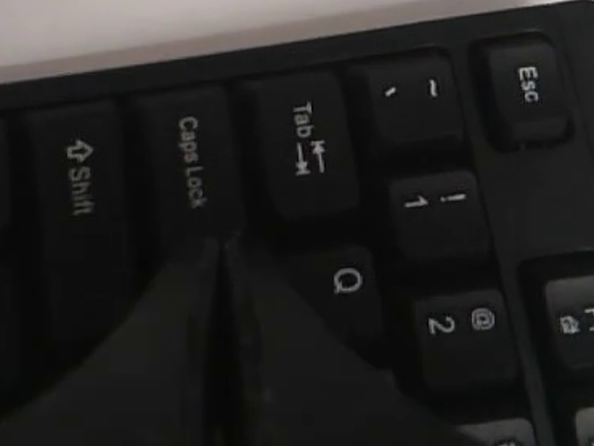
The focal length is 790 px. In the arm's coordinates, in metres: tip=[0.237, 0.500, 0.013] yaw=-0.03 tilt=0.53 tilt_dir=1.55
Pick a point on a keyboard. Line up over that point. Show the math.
Keyboard: pixel (448, 177)
Spot straight below the gripper: (217, 322)
Error right in the image ≈ 0.036 m
Error up in the image ≈ 0.024 m
Image right, in the arm's axes = (cos(yaw), sin(yaw)) = (cos(-0.03), sin(-0.03)) = (1.000, -0.030)
Image up, in the arm's axes = (-sin(yaw), cos(yaw)) = (0.030, 1.000)
Move = error right * image right + error up * image up = 0.036 * (1.000, -0.030) + 0.024 * (0.030, 1.000) = (0.037, 0.023) m
Goal = tip + move = (0.237, 0.500) + (0.037, 0.023) = (0.274, 0.523) m
Distance to move = sqrt(0.037^2 + 0.023^2) = 0.044 m
Lined up before moving (within 0.02 m)? 0.044 >= 0.02, so no
